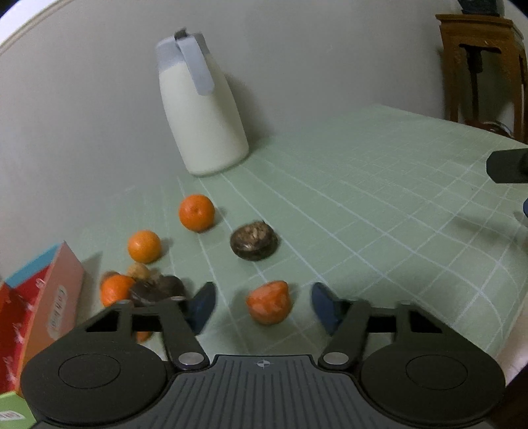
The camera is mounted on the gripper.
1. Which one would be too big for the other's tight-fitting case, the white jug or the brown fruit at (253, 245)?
the white jug
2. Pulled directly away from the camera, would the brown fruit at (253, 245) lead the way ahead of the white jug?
no
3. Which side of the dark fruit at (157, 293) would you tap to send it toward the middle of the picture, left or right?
left
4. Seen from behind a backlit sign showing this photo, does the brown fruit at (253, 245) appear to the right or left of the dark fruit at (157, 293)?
left
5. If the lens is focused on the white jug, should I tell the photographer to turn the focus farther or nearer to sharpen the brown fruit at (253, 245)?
nearer
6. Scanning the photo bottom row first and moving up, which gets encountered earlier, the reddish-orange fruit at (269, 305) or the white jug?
the reddish-orange fruit
